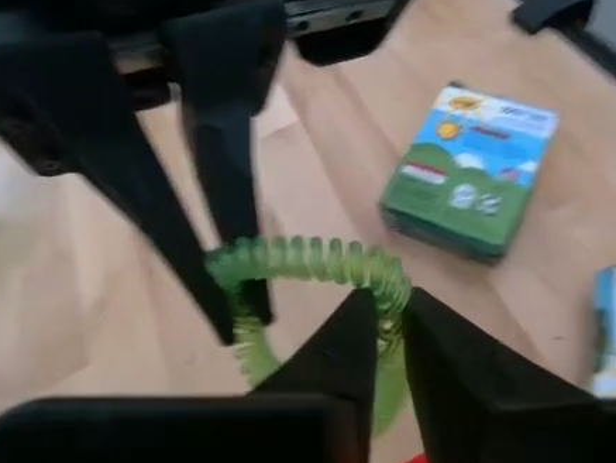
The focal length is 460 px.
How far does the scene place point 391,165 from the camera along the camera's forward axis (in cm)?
29.8

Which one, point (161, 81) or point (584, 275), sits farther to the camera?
point (584, 275)

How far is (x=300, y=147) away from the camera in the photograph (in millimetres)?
326

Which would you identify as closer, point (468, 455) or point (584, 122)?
point (468, 455)

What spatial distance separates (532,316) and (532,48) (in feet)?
0.665

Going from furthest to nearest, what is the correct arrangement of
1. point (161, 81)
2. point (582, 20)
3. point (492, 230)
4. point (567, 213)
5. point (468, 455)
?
point (582, 20) → point (567, 213) → point (492, 230) → point (161, 81) → point (468, 455)

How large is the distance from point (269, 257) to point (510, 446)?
0.070 meters

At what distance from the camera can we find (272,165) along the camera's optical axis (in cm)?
32.5

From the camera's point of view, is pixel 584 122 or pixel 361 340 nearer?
pixel 361 340

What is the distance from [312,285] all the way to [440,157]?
106 mm

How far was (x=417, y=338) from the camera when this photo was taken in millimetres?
85

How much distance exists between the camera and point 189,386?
0.263 metres

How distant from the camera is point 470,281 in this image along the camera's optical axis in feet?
0.811

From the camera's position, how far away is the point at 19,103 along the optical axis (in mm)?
104

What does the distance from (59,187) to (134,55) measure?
0.947 ft

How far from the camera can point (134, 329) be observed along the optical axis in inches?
11.43

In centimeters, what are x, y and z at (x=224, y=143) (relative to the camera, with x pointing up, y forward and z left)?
(2.2, 11.5, 2.0)

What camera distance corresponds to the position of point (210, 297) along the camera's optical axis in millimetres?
113

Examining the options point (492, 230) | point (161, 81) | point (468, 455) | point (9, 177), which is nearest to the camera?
point (468, 455)

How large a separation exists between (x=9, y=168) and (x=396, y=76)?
324mm

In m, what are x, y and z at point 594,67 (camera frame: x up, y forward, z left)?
(0.113, 0.295, -0.196)

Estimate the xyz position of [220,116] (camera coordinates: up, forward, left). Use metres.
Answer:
(0.028, 0.115, 0.021)

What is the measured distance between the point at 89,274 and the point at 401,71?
0.865 ft
